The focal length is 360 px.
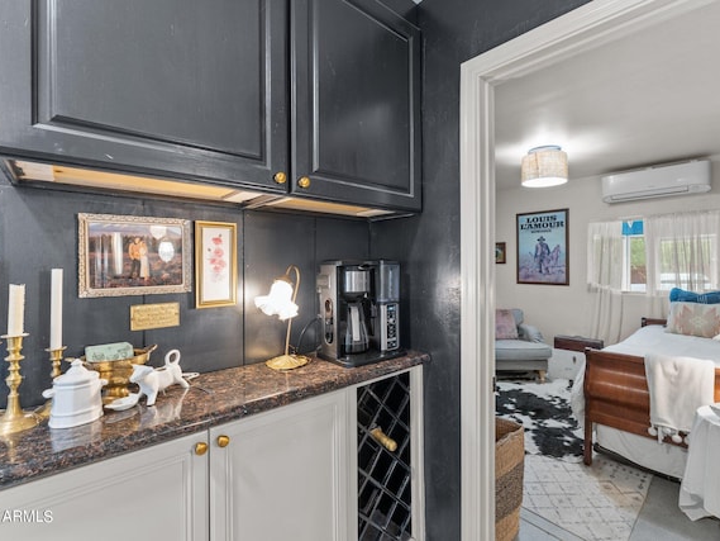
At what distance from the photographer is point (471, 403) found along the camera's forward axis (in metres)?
1.42

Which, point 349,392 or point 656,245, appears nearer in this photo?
point 349,392

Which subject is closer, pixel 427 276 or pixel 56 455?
pixel 56 455

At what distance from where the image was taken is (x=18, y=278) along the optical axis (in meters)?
1.02

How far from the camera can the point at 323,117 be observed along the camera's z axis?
1239mm

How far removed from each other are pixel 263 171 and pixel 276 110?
7.9 inches

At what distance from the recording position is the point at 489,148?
141 cm

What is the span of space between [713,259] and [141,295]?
5220 millimetres

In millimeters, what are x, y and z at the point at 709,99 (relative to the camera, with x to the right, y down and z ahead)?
(2395, -1171, 2439)

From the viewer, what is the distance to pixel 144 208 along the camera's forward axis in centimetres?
122

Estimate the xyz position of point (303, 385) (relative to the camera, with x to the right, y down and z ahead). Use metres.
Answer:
(-0.18, 0.37, 1.17)

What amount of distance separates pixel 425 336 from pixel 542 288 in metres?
4.25

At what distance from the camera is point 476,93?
140cm

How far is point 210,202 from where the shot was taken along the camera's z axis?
4.41ft

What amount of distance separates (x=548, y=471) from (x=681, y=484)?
2.29 ft

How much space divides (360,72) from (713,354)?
336 cm

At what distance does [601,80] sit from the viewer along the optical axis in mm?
2188

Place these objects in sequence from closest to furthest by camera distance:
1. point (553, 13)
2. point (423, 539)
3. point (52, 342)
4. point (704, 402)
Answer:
point (52, 342) < point (553, 13) < point (423, 539) < point (704, 402)

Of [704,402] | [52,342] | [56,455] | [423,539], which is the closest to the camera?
[56,455]

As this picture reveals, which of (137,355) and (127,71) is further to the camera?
(137,355)

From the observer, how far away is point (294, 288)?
5.18 ft

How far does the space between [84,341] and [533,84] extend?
8.59 feet

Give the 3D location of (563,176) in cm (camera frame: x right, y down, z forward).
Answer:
(174, -80, 306)
